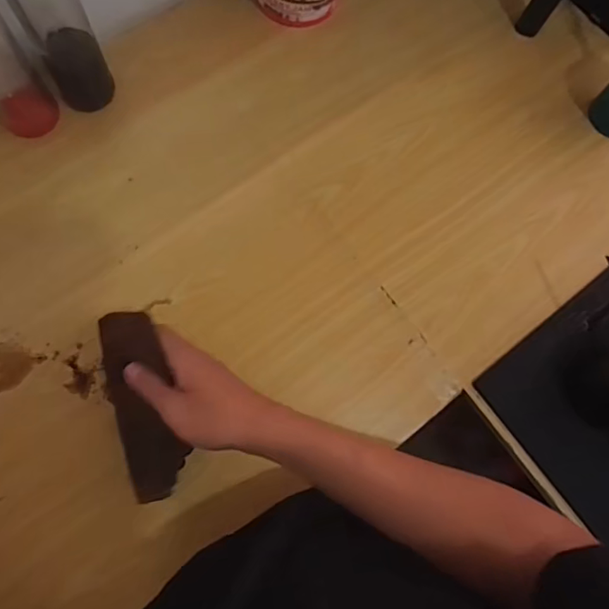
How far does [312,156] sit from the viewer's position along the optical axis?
1.814ft

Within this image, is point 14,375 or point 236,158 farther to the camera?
point 236,158

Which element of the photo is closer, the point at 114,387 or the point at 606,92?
the point at 114,387

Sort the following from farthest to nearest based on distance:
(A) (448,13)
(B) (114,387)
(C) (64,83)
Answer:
(A) (448,13), (C) (64,83), (B) (114,387)

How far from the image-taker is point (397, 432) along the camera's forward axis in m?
0.510

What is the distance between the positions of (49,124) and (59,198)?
0.094m

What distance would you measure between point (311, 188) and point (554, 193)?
0.273 metres

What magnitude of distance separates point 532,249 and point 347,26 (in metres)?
0.350

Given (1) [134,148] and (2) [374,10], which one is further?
(2) [374,10]

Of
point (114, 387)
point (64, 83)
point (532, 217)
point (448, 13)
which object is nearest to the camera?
point (114, 387)

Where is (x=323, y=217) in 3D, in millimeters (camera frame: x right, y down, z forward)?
(20, -96, 538)

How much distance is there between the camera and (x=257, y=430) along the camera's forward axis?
39.0 cm

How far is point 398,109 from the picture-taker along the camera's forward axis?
0.589m

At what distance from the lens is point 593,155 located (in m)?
0.580

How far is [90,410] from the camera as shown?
48.0cm

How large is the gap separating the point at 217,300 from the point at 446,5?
483mm

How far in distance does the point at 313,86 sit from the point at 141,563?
20.74 inches

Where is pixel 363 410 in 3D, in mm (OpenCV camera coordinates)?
(56, 101, 509)

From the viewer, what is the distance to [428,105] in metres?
0.593

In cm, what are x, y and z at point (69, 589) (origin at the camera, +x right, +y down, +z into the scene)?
(-20.6, 24.5, 45.4)

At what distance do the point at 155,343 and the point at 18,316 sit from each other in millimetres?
169

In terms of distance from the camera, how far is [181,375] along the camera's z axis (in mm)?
412

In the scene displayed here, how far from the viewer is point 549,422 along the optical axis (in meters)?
0.527
